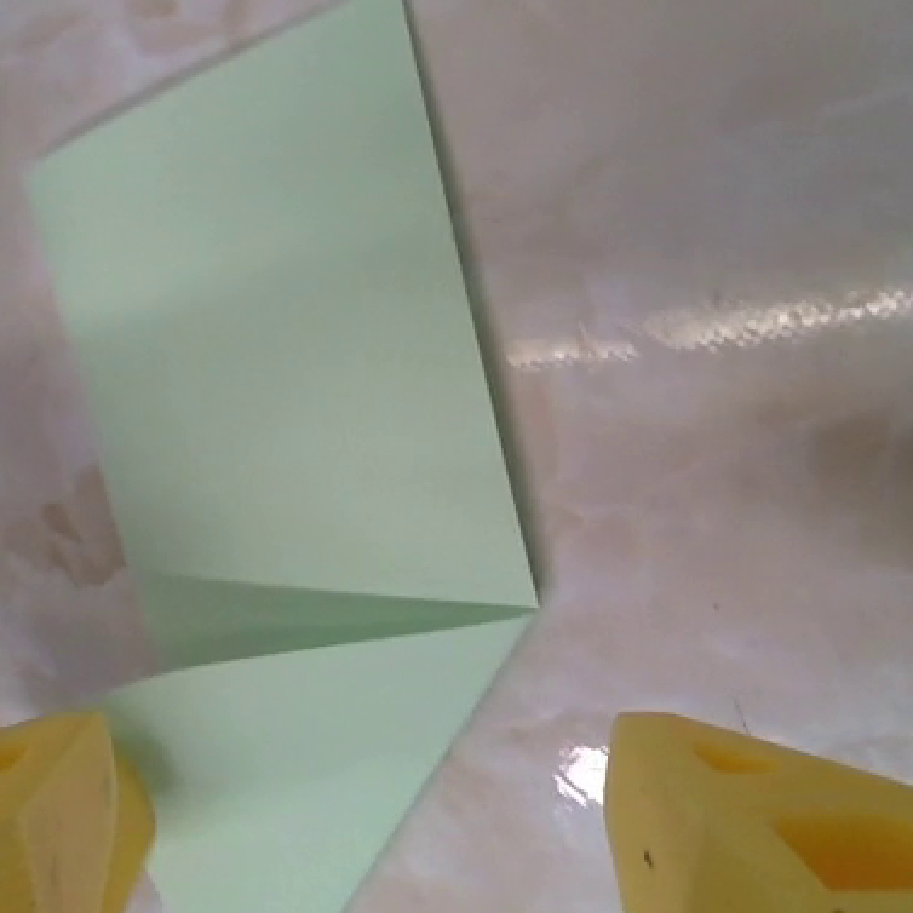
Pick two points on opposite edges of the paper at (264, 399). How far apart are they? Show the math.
True size ≈ 14.7 cm
Edge pixels: (193, 79), (369, 866)
Size in the image = √((369 − 193)² + (866 − 79)²) = 806 px
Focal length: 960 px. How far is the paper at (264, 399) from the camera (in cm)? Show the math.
Distance from the camera = focal length × true size / size in the image = 960 × 14.7 / 806 = 17.5 cm
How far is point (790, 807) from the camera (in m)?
0.07
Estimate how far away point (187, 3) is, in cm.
16.8
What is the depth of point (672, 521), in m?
0.13
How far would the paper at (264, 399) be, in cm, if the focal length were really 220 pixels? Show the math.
Distance from the camera = focal length × true size / size in the image = 220 × 14.7 / 806 = 4.0 cm
